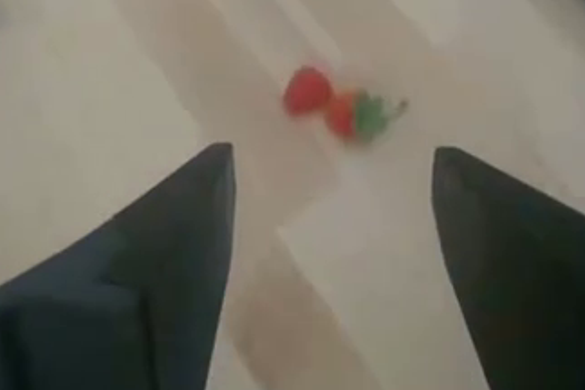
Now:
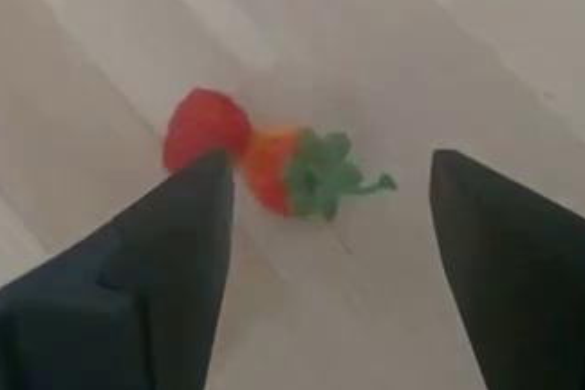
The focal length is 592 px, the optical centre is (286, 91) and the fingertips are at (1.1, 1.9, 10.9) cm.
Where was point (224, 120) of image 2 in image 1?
[318, 83]
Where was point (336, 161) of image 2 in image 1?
[376, 110]
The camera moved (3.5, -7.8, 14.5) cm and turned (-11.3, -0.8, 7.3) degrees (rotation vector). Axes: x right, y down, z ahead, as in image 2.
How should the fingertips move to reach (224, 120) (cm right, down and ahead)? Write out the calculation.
Same point in image 1: (318, 83)
Lens distortion: small
Without the rotation = (318, 83) rotated by (11.3, 0.8, -7.3) degrees = (318, -40)
Parallax in y = -40 - 120 = -160 px
Pixels from centre = -40 - 91 = -131 px
Depth = (focal length * move down - pixels from centre * move ahead) / parallax = (592 * (-7.8) - (-131) * 14.5) / (-160) = (-4617.6 - (-1899.5)) / (-160) = -2718.1 / (-160) = 17.0 cm
Right of the camera = (x - centre x) * depth / focal length = (224 - 286) * 17.0 / 592 = -1.8 cm
Down from the camera = (y - centre y) * depth / focal length = (120 - 91) * 17.0 / 592 = 0.8 cm
Offset = (right, down, depth) - fingertips = (-1.8, 0.8, 17.0) - (1.1, 1.9, 10.9) = (-2.9, -1.1, 6.1) cm
If I closed now, would that point be between the fingertips? no
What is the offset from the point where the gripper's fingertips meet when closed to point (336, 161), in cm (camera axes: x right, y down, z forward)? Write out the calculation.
Same point in image 1: (376, 110)
Lens distortion: small
Without the rotation = (376, 110) rotated by (11.3, 0.8, -7.3) degrees = (380, -20)
Parallax in y = -20 - 161 = -181 px
Pixels from centre = -20 - 91 = -111 px
Depth = (focal length * move down - pixels from centre * move ahead) / parallax = (592 * (-7.8) - (-111) * 14.5) / (-181) = (-4617.6 - (-1609.5)) / (-181) = -3008.1 / (-181) = 16.6 cm
Right of the camera = (x - centre x) * depth / focal length = (336 - 286) * 16.6 / 592 = 1.4 cm
Down from the camera = (y - centre y) * depth / focal length = (161 - 91) * 16.6 / 592 = 2.0 cm
Offset = (right, down, depth) - fingertips = (1.4, 2.0, 16.6) - (1.1, 1.9, 10.9) = (0.3, 0.1, 5.7) cm
If I closed now, would that point be between the fingertips? no
